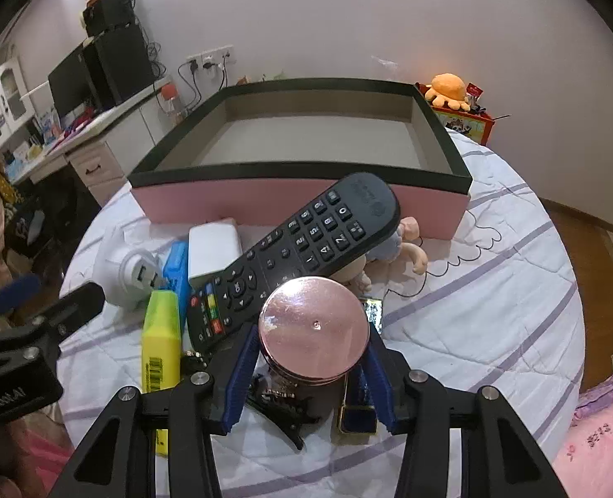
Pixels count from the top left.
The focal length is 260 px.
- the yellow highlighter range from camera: 5 inches
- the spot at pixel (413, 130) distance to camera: 11 inches
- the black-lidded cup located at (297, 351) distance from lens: can't see any black-lidded cup
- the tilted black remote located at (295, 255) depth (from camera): 5 inches
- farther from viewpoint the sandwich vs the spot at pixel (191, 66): not in view
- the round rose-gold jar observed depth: 4 inches
